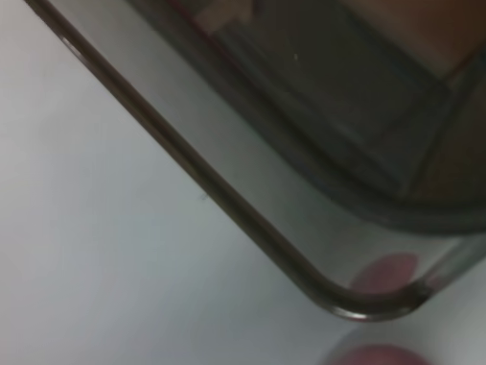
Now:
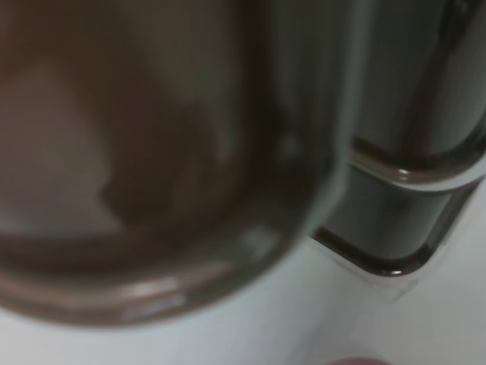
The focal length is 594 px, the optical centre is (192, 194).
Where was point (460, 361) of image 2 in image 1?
[455, 343]
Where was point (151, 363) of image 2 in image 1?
[235, 300]
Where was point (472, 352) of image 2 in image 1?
[465, 339]
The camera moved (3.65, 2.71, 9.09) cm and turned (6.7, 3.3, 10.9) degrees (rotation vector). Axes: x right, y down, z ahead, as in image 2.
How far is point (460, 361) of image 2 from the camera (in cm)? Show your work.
Same point in image 1: (455, 343)
Lens distortion: small
Without the rotation = (455, 343) rotated by (-6.7, -3.3, -10.9) degrees = (453, 364)
Disparity in x = 453 - 460 = -7 px, too small to triangulate
Depth by eye ≈ 22.7 cm
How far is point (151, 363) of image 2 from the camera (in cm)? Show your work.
Same point in image 1: (235, 300)
Lens distortion: small
Without the rotation = (235, 300) rotated by (-6.7, -3.3, -10.9) degrees = (228, 365)
Disparity in x = 228 - 151 = 77 px
Pixels from centre = 228 - 192 = 36 px
Depth = (focal length × move right - pixels from centre × move ahead) / disparity = (594 × 3.65 - 36 × 9.09) / 77 = (2168.1 - 327.24) / 77 = 1840.86 / 77 = 23.9 cm
